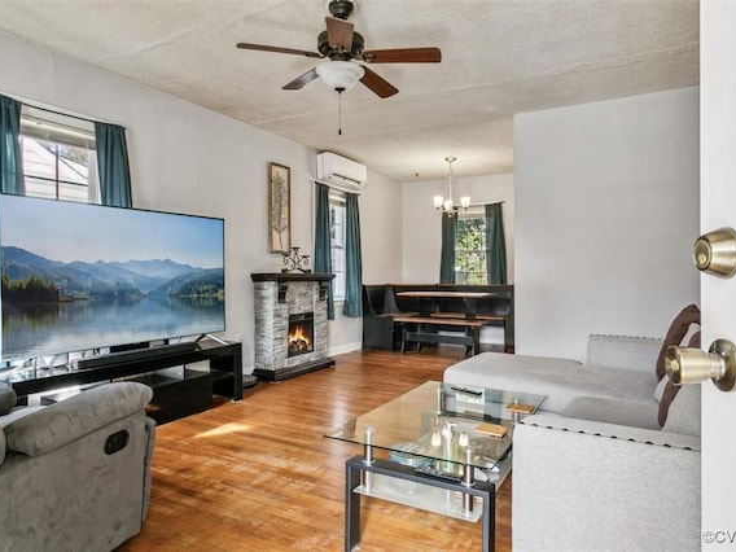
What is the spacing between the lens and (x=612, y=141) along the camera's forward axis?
14.9 ft

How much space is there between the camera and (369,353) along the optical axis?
6.80 m

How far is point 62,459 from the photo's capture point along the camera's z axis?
5.36 ft

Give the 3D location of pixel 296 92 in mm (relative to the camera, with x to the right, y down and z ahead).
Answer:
(-649, -1652, 4195)

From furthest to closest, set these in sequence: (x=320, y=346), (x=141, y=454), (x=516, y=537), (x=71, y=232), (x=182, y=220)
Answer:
(x=320, y=346), (x=182, y=220), (x=71, y=232), (x=141, y=454), (x=516, y=537)

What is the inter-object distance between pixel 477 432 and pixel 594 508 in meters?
0.80

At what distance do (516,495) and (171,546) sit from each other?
143 cm

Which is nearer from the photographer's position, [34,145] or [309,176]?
[34,145]

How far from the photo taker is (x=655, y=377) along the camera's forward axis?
2.88 metres

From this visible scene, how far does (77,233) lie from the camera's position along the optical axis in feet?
10.4

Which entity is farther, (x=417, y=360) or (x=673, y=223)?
(x=417, y=360)

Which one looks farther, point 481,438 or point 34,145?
point 34,145

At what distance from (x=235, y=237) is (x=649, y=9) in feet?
13.1

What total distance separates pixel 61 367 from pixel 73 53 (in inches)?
89.8

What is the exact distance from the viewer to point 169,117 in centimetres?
427

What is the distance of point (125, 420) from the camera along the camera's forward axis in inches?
73.9

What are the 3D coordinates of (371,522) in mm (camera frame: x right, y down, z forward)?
(15, 1119, 2109)

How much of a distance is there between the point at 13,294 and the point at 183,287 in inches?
49.5

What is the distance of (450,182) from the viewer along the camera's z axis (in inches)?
305

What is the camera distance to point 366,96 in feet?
14.1

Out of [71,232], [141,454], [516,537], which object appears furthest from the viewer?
[71,232]

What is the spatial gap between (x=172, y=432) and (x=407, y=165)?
17.0 ft

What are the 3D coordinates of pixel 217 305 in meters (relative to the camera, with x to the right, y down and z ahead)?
(-1.38, 0.27, 4.26)
